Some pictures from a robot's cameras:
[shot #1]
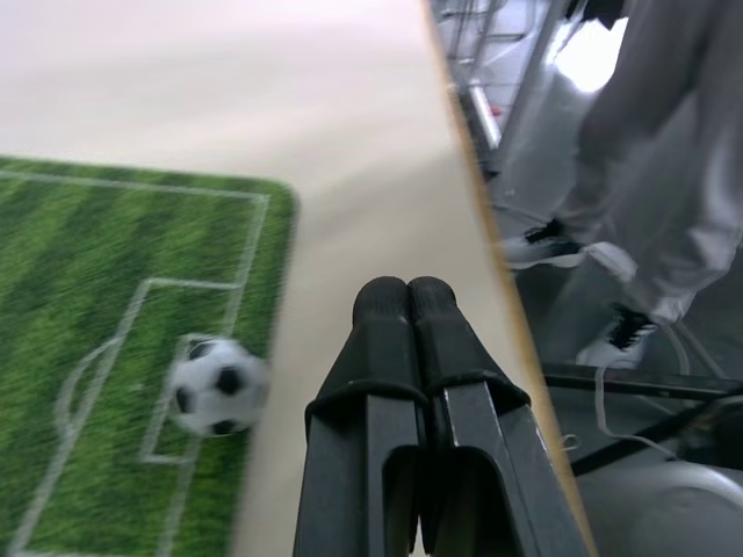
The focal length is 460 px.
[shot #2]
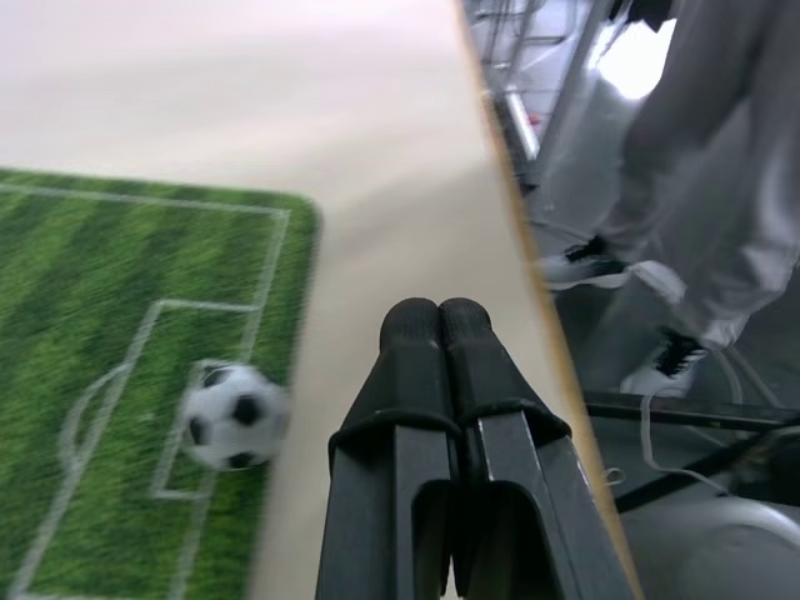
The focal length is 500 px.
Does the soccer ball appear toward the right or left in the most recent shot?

left

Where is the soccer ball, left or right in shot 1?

left

